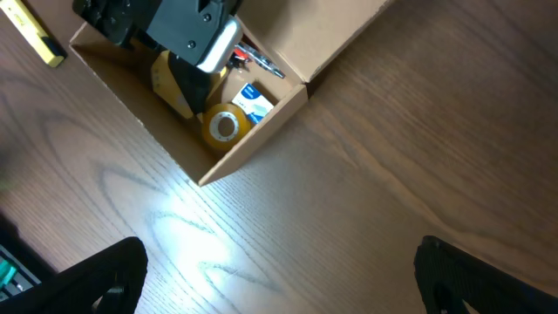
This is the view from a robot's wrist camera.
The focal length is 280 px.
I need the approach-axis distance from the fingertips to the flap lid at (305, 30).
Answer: Around 18.5 centimeters
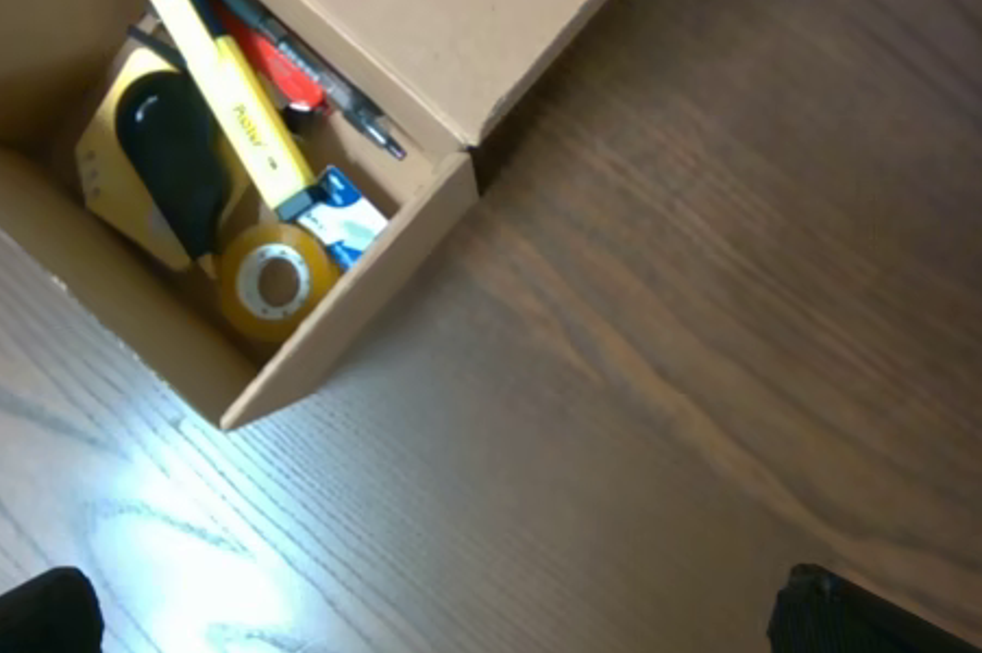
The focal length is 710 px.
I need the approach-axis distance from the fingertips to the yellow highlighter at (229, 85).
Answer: Around 26.7 centimeters
